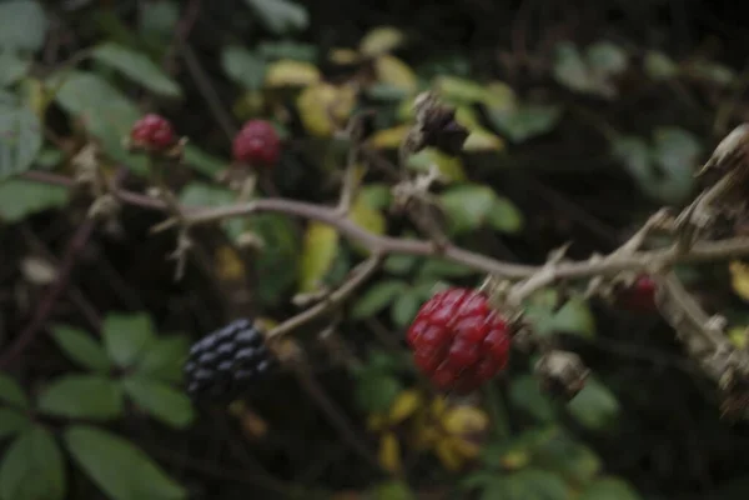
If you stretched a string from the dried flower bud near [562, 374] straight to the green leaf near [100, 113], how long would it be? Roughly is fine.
14 centimeters
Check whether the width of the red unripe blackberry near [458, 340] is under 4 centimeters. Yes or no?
Yes
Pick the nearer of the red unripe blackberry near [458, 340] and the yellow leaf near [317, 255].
The red unripe blackberry
